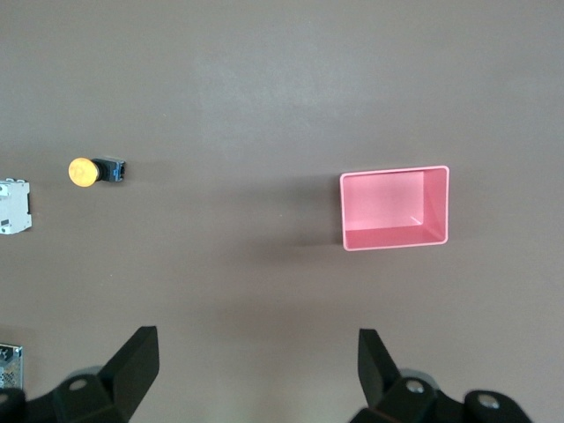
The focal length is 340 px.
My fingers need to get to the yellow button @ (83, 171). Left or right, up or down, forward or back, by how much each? Left: 25.6 centimetres, up: 8.1 centimetres, forward: 30.4 centimetres.
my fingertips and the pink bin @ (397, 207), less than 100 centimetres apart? Yes.
